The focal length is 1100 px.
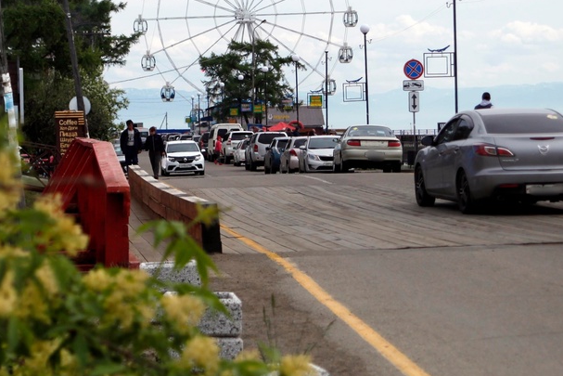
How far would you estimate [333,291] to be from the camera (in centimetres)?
999

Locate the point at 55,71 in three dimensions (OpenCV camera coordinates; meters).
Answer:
(-12.47, -6.40, 59.86)

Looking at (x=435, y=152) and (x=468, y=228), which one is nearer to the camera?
(x=468, y=228)

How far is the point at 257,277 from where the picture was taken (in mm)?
10841

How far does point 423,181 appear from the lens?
19.5 metres

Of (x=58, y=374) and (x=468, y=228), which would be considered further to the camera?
(x=468, y=228)

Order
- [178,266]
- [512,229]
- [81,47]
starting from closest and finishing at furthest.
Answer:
[178,266], [512,229], [81,47]

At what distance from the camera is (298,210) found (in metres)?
19.1

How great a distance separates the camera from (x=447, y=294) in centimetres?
968

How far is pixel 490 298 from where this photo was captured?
941 centimetres

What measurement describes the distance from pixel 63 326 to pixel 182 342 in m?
0.38

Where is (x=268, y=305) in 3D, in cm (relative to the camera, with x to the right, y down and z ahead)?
(-11, 97, 910)

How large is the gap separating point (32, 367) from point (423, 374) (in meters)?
4.61

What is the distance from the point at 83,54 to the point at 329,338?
5429 centimetres

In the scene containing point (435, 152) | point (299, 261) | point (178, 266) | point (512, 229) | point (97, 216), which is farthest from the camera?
point (435, 152)

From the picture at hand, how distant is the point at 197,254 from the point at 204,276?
0.08m

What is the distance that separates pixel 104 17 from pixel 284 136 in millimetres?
13833

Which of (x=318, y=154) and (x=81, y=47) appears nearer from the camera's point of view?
(x=318, y=154)

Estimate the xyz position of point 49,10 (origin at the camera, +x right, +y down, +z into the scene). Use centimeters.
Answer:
(-1207, -924, 5649)

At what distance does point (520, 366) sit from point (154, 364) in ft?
15.9

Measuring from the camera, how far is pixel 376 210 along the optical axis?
18948mm

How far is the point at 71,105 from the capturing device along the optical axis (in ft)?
117

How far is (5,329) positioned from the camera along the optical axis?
89.9 inches
